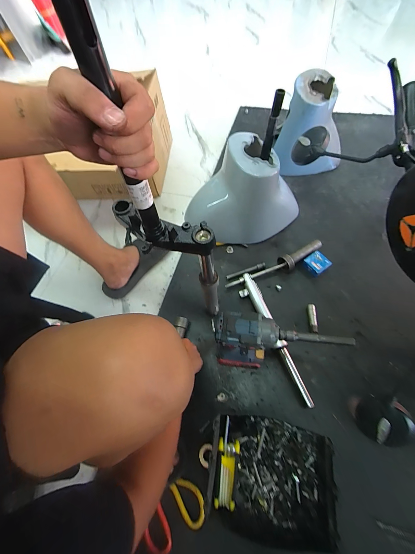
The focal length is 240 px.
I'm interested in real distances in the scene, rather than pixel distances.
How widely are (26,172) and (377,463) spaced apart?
982 millimetres

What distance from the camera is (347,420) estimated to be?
0.56 meters

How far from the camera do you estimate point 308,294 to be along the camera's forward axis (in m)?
0.72

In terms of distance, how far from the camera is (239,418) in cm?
46.9

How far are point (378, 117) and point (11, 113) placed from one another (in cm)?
139.7

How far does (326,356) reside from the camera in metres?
0.64

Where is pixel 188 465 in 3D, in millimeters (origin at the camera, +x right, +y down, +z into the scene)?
(-43, 435, 546)

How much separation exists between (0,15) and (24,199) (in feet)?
6.62

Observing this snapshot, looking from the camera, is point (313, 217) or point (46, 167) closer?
point (46, 167)

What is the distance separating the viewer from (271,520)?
0.43m

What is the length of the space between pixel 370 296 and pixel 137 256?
28.01 inches

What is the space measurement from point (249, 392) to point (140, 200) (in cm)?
53.9

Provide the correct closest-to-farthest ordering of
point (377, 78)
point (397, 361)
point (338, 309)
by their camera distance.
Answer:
point (397, 361) < point (338, 309) < point (377, 78)

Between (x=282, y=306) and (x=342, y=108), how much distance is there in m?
1.23

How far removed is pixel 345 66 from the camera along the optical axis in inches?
53.91

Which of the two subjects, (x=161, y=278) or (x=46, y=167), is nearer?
(x=46, y=167)

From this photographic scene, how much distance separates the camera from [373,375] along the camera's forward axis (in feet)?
1.95

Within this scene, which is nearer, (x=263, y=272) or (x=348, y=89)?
(x=263, y=272)

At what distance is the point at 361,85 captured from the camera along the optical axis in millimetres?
1251

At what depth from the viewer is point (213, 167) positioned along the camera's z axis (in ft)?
3.39

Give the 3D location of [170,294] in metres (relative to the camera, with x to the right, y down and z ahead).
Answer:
(-0.121, 0.058, 0.779)

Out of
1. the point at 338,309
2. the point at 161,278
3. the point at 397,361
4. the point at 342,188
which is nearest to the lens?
the point at 397,361

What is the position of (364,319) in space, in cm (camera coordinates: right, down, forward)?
(44.1, 12.0, 66.5)
